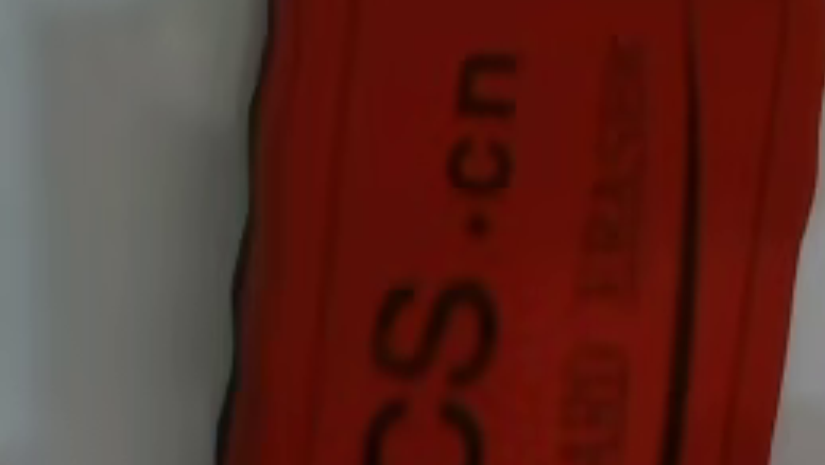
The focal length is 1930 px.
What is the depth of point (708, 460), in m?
0.20
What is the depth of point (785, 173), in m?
0.20
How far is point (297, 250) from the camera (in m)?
0.20
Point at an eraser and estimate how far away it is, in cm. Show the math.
Location: (539, 109)
Edges: (232, 383), (767, 439)
Apparent size = √((767 - 232)² + (439 - 383)²) = 538 px
Real size ≈ 5.7 cm
Distance = focal length · real size / apparent size = 1930 · 5.7 / 538 = 20.4 cm
